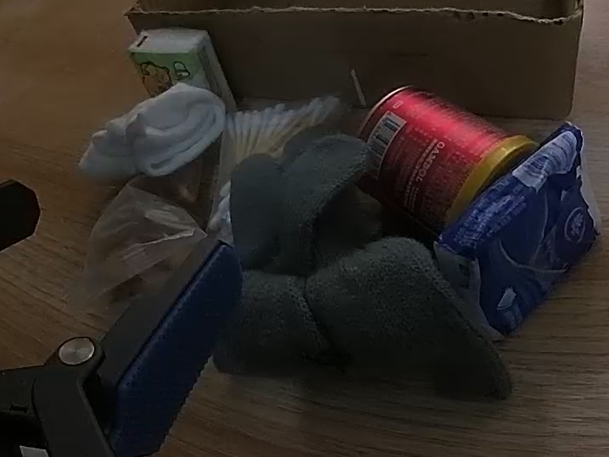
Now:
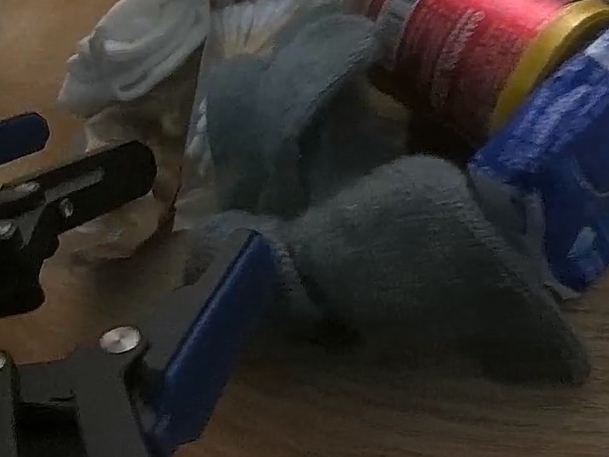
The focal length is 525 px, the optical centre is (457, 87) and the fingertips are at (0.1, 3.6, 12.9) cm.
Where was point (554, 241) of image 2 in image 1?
[486, 297]
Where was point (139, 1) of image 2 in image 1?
[172, 99]
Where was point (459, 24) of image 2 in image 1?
[427, 149]
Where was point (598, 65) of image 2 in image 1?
[519, 182]
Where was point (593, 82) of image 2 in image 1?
[515, 193]
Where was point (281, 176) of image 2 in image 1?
[296, 247]
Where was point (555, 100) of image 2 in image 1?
[490, 204]
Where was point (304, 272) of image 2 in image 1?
[316, 312]
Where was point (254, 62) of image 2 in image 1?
[268, 162]
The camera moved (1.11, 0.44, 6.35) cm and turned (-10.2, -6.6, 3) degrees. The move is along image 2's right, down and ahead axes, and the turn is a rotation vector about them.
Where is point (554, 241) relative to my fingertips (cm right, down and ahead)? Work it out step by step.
Match in image 1: (486, 297)
Lens distortion: too large to triangulate
Depth ≈ 11.2 cm
Right of the camera = (x - centre x) * depth / focal length = (554 - 457) * 11.2 / 525 = 2.1 cm
Down from the camera = (y - centre y) * depth / focal length = (241 - 87) * 11.2 / 525 = 3.3 cm
Offset = (right, down, depth) - fingertips = (2.1, 3.3, 11.2) - (0.1, 3.6, 12.9) = (2.0, -0.3, -1.7) cm
Between the fingers? maybe
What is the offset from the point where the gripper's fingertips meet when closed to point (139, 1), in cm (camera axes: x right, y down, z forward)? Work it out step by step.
Match in image 1: (172, 99)
Lens distortion: too large to triangulate
Depth ≈ 17.4 cm
Right of the camera ≈ -12.3 cm
Down from the camera ≈ -3.3 cm
Offset = (right, down, depth) - fingertips = (-12.3, -3.3, 17.4) - (0.1, 3.6, 12.9) = (-12.4, -6.9, 4.5) cm
Between the fingers? no
